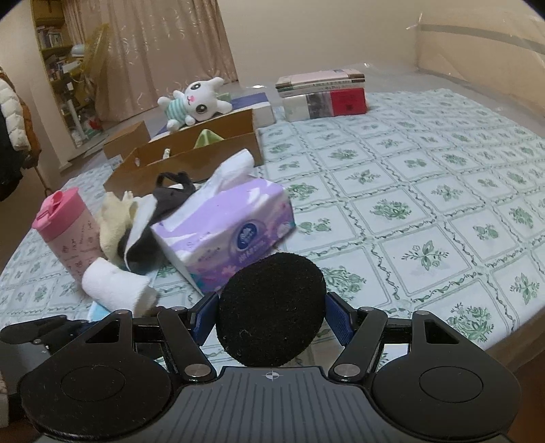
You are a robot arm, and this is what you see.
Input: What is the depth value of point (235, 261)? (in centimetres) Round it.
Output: Around 25 centimetres.
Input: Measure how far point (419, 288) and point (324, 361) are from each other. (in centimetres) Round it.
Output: Looks like 11 centimetres.
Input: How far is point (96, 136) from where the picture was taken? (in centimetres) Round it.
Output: About 167 centimetres from the camera.
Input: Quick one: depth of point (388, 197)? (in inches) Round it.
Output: Roughly 12 inches from the viewpoint.
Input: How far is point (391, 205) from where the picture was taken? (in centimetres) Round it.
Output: Looks like 30 centimetres.
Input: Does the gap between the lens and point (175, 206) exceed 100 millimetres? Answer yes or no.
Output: Yes
